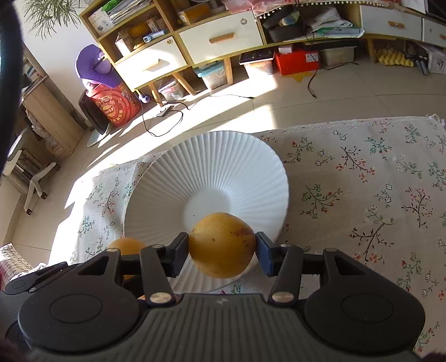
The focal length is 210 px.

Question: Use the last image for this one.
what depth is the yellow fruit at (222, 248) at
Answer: 11.7 cm.

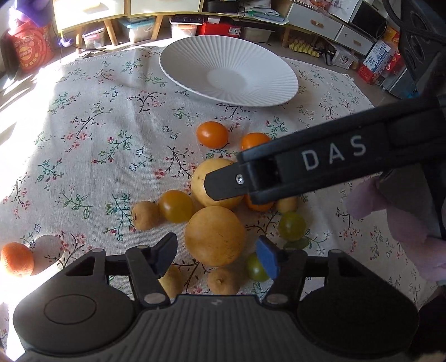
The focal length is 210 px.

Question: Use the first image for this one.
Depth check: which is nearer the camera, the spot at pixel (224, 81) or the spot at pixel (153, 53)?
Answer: The spot at pixel (153, 53).

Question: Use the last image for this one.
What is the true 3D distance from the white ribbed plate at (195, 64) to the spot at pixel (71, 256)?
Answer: 31.0 cm.

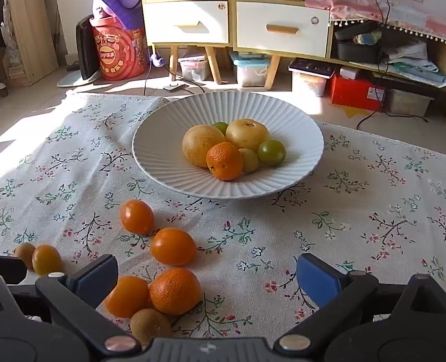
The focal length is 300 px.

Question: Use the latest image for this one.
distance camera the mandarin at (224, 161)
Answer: 27.9 cm.

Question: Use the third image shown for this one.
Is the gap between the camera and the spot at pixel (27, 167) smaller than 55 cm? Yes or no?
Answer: Yes.

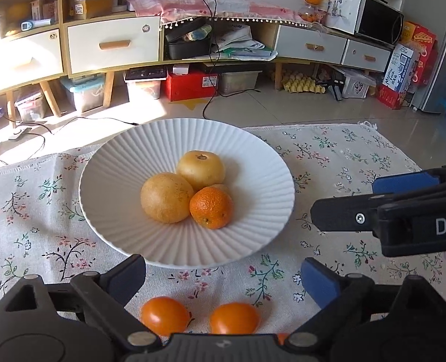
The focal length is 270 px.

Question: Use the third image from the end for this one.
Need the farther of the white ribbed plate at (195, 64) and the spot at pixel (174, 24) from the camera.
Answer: The spot at pixel (174, 24).

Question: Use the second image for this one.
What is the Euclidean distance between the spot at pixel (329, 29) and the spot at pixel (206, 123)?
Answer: 151.4 cm.

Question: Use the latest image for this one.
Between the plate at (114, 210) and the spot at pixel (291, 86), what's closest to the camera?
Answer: The plate at (114, 210).

